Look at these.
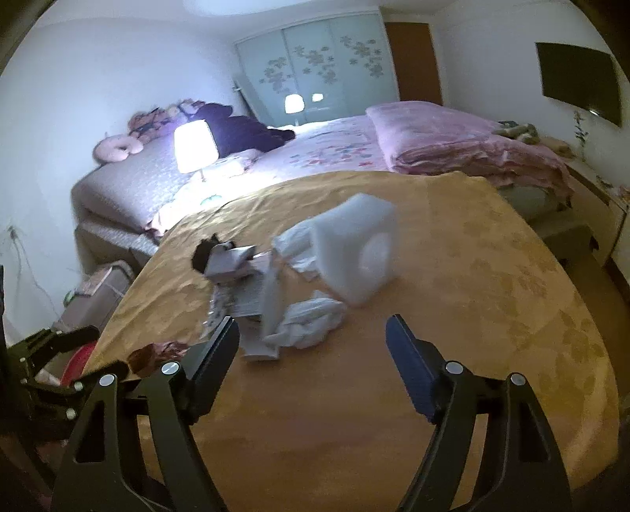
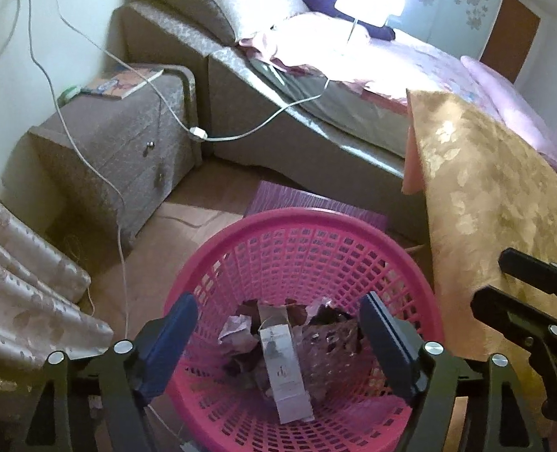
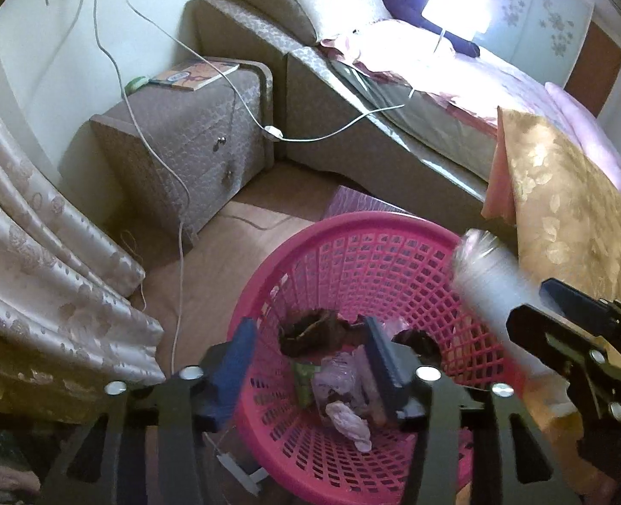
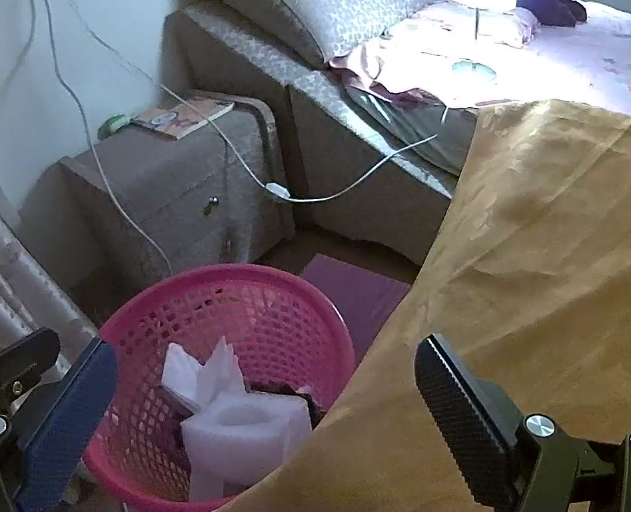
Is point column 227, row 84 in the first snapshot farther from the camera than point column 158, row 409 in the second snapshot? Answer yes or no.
Yes
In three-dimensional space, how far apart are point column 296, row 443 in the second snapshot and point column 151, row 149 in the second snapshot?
Roughly 0.763 metres
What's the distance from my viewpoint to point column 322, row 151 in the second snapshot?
Roughly 0.776 metres
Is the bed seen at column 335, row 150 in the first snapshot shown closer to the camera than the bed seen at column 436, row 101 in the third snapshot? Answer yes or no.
No
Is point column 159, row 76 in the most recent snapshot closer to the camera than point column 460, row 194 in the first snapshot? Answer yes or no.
No
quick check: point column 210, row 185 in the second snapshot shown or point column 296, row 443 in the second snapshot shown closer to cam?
Point column 296, row 443 in the second snapshot shown
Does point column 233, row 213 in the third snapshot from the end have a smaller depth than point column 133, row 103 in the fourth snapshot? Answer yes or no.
Yes
